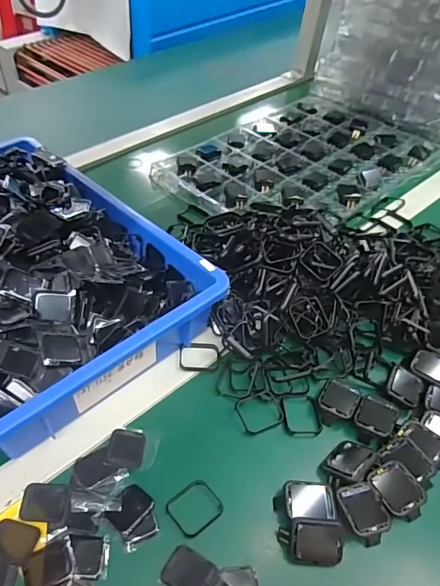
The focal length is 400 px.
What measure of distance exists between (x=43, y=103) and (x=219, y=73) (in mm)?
517

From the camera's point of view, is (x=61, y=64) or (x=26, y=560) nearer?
(x=26, y=560)

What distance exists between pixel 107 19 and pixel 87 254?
1.14m

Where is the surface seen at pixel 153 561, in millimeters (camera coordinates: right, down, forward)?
(-54, 221, 291)

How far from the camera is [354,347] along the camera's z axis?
47.6 centimetres

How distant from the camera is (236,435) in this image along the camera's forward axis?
385mm

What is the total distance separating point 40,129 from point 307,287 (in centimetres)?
100.5

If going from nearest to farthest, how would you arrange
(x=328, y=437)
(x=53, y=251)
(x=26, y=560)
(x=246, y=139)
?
(x=26, y=560) < (x=328, y=437) < (x=53, y=251) < (x=246, y=139)

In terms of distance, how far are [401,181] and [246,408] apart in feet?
1.76

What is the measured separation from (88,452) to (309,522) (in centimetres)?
20.3

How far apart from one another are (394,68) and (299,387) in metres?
0.67

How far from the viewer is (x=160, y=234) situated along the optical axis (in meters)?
0.48

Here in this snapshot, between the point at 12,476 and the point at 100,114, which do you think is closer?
the point at 12,476

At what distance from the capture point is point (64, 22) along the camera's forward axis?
1384 millimetres

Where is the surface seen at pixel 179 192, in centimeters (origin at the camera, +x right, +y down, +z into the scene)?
(-7.3, -15.4, 70.0)

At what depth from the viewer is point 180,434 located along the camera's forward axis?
0.38 metres

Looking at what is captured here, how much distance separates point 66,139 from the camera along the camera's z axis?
1241 millimetres

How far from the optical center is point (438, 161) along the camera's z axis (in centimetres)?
83.0

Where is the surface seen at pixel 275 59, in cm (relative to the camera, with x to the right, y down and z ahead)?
(13.9, -63.6, 132.4)

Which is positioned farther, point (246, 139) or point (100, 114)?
point (100, 114)

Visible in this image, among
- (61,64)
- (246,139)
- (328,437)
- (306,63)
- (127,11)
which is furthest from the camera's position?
(61,64)

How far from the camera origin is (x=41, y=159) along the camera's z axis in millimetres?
559

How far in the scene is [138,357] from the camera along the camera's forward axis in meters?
0.40
